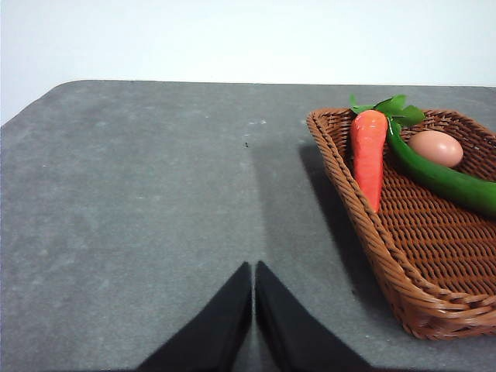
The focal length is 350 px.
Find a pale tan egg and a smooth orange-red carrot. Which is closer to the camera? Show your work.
Pale tan egg: pixel (436, 146), depth ≈ 38.8 cm
Smooth orange-red carrot: pixel (369, 154), depth ≈ 35.2 cm
Depths: 35.2 < 38.8
Closer to the camera: smooth orange-red carrot
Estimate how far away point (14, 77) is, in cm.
66.4
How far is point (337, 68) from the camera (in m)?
0.712
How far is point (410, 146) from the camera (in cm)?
40.7
